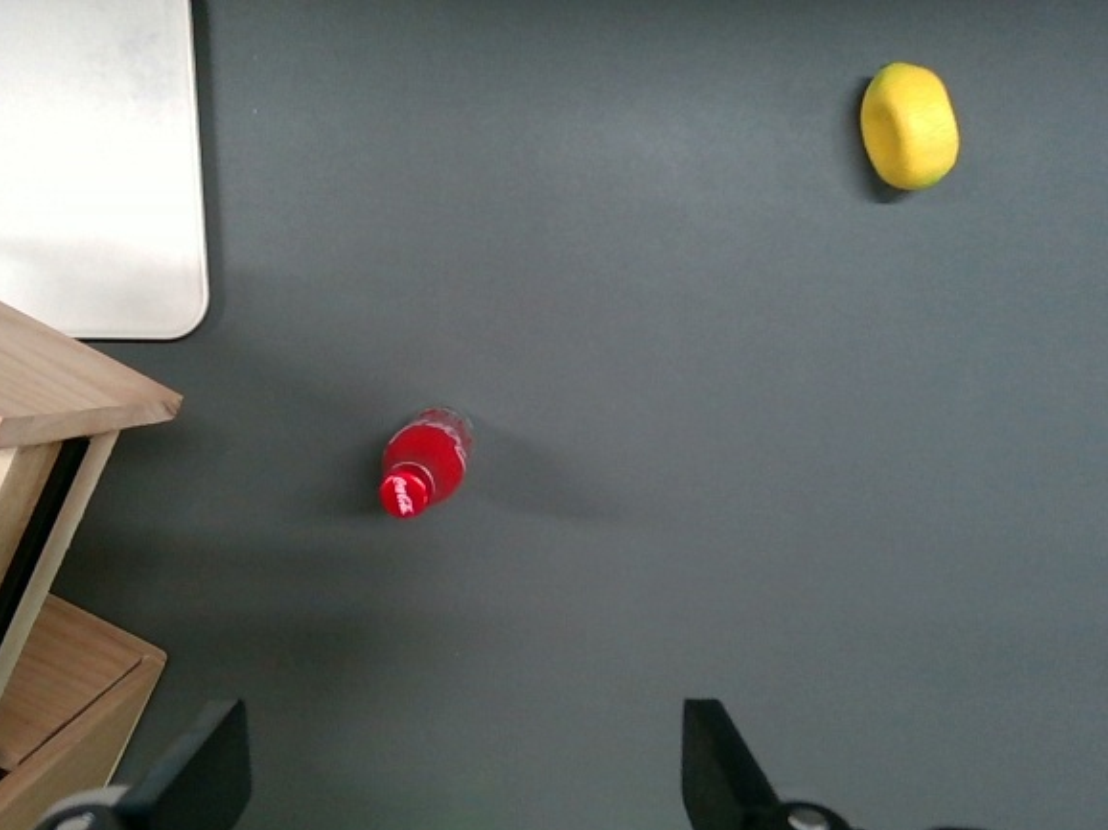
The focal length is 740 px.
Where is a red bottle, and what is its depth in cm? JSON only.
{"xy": [428, 451], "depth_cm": 47.9}
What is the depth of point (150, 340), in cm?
57.6
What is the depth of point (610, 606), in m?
0.615
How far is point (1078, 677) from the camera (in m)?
0.626
